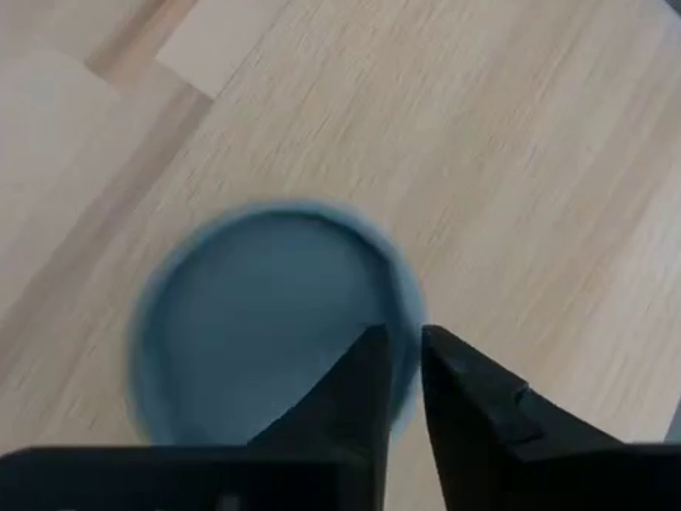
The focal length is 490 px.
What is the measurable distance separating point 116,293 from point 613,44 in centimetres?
19.3

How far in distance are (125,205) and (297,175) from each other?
0.160 meters

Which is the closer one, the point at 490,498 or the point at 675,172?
the point at 490,498

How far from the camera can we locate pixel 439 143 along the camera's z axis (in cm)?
15.8

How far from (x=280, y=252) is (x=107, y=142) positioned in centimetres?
18.8

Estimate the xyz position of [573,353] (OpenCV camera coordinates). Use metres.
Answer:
(0.082, 0.035, 0.168)

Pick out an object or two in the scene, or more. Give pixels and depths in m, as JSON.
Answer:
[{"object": "can", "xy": [268, 311], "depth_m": 0.124}]

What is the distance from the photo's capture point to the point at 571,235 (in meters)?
0.171

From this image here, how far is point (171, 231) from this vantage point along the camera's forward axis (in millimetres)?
133

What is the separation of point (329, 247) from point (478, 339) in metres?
0.065

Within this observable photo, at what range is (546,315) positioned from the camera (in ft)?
0.543

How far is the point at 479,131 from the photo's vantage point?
16.2 cm

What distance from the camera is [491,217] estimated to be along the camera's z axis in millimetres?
162

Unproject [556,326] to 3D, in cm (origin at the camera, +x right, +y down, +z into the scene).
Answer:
(7.5, 2.5, 16.7)

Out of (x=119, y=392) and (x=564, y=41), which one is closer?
(x=119, y=392)

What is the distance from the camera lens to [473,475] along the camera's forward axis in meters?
0.071

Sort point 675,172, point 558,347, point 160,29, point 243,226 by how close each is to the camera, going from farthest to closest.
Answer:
point 160,29, point 675,172, point 558,347, point 243,226

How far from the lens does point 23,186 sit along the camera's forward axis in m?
0.254
